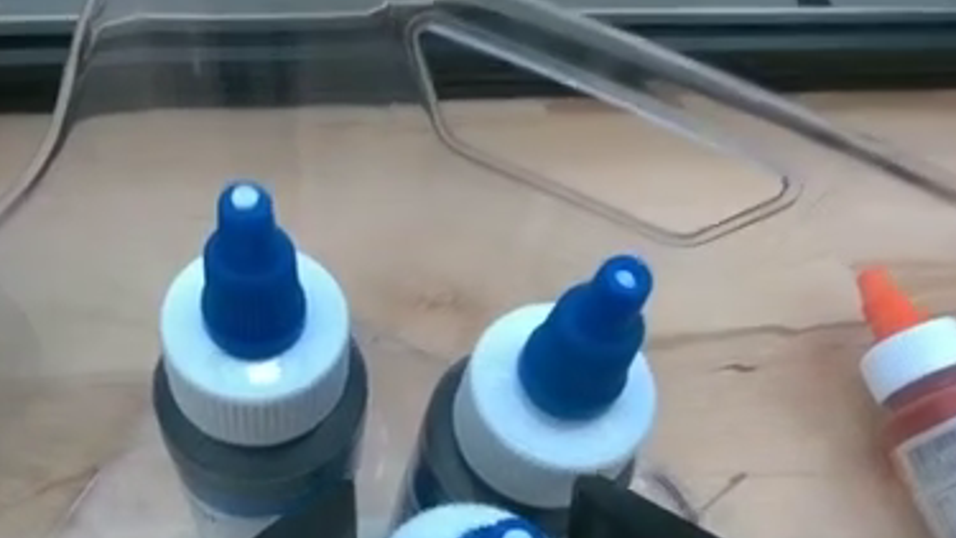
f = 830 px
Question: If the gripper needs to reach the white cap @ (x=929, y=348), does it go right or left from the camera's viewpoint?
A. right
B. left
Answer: A

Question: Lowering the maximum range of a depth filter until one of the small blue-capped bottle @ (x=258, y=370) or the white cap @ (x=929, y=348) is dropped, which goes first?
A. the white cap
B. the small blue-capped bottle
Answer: A

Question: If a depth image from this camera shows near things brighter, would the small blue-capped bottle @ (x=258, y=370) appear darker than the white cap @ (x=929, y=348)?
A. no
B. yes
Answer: A

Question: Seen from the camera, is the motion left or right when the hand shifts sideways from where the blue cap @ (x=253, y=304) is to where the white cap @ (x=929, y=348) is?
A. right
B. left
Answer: A

